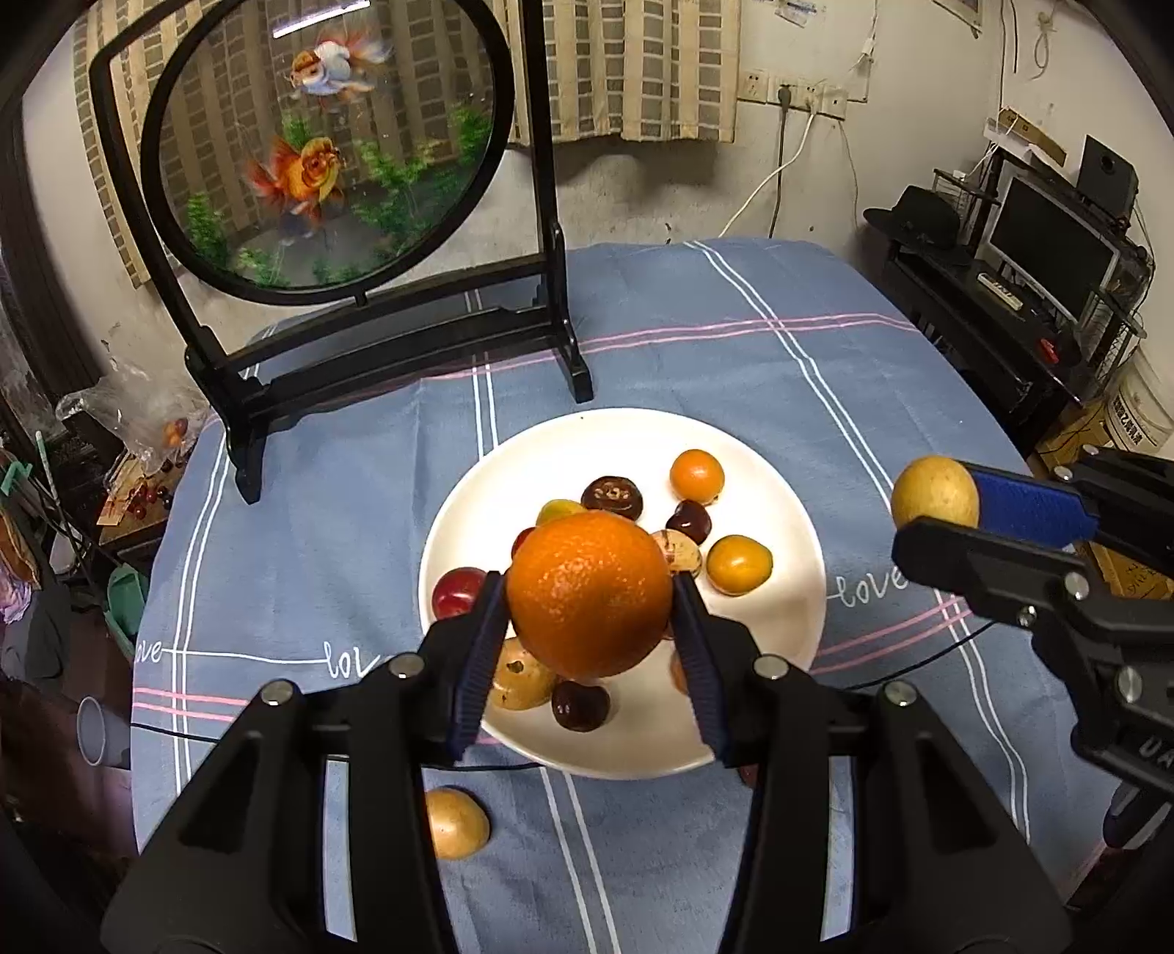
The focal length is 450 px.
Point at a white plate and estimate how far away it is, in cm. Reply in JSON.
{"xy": [650, 737], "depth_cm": 21.8}
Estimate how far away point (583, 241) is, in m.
1.00
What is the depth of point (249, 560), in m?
0.30
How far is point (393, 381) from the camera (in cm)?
42.1
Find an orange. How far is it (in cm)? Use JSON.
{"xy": [588, 588], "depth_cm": 10.3}
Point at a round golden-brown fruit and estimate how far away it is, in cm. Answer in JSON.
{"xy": [939, 488], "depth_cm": 8.2}
